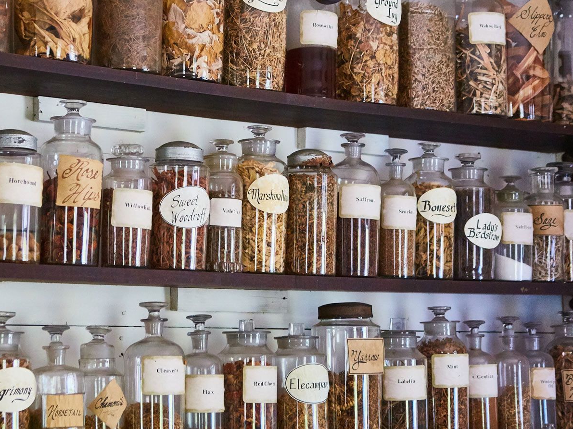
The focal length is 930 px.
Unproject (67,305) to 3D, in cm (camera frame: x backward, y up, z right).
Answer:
(-169, -17, -40)

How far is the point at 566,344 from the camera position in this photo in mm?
2017

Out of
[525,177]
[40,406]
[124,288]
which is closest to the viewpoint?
[40,406]

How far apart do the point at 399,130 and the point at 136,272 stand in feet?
2.38

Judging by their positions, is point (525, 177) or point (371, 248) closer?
point (371, 248)

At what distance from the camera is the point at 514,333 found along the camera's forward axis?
2031 mm

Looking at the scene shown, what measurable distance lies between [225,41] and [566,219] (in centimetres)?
85

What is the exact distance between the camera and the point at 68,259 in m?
1.49

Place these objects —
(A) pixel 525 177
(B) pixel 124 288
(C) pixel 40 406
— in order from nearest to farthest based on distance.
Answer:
1. (C) pixel 40 406
2. (B) pixel 124 288
3. (A) pixel 525 177

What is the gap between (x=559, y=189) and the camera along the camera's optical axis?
2.10 meters

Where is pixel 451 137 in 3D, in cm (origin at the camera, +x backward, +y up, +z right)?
(-207, 17, 36)

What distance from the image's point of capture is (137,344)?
1590 millimetres

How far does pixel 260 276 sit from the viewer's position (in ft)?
5.38

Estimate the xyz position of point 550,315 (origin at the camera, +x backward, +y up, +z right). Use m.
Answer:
(-2.27, -0.24, 0.63)

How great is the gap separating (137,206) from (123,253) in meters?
0.08

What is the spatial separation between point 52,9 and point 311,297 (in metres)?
0.80

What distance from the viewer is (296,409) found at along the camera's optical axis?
167 centimetres

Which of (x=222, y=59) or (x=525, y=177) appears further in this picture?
(x=525, y=177)

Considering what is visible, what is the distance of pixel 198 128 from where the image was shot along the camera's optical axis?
1.85m

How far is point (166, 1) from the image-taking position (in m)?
1.64

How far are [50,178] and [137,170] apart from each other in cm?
15

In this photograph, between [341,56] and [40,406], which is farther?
[341,56]

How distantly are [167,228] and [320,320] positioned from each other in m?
0.39
